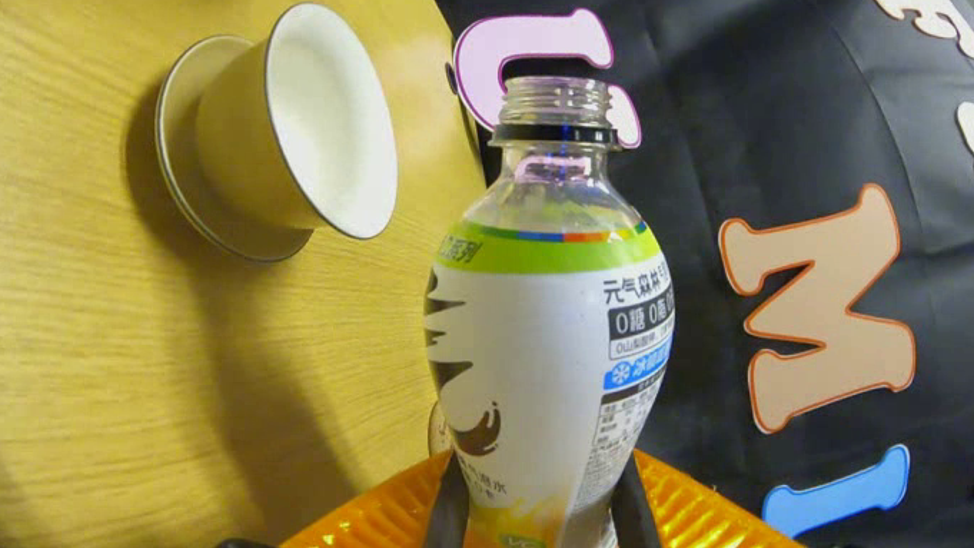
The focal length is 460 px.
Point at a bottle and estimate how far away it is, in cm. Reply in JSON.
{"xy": [551, 296], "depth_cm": 8.3}
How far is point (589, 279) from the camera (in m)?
0.09
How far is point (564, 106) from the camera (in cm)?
9.2
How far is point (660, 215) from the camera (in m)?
0.65
